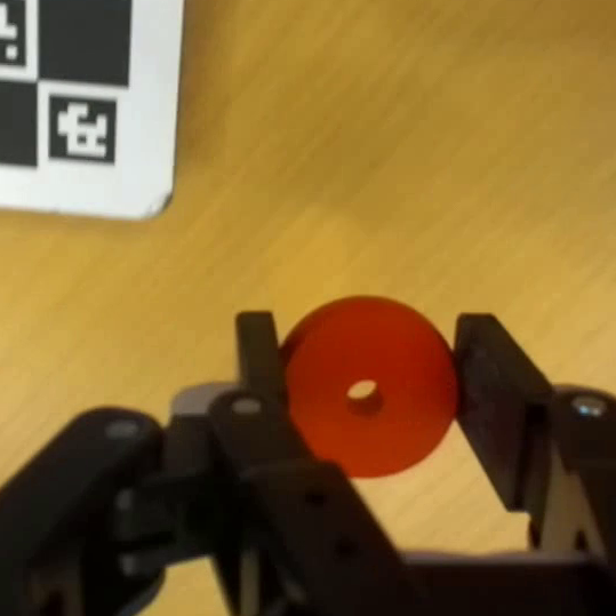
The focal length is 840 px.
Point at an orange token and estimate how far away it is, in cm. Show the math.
Pixel: (382, 364)
Opposite edges: (353, 296), (389, 475)
Apparent size = sqrt((389 - 353)^2 + (475 - 296)^2) = 183 px
True size ≈ 3.6 cm
Distance = focal length * true size / apparent size = 840 * 3.6 / 183 = 16.5 cm
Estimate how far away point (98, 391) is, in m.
0.229
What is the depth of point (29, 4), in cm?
17.6
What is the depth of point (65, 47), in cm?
17.9
